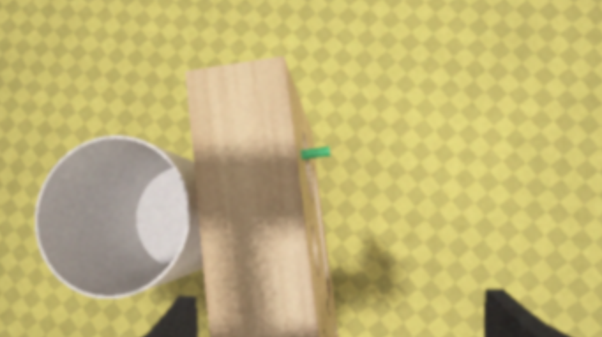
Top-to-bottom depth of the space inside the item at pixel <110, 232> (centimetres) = 10.7
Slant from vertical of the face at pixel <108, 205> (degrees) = 1
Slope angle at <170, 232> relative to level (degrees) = 0
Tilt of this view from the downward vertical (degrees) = 8
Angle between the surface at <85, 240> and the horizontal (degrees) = 90
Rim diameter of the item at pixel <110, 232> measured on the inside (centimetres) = 7.7
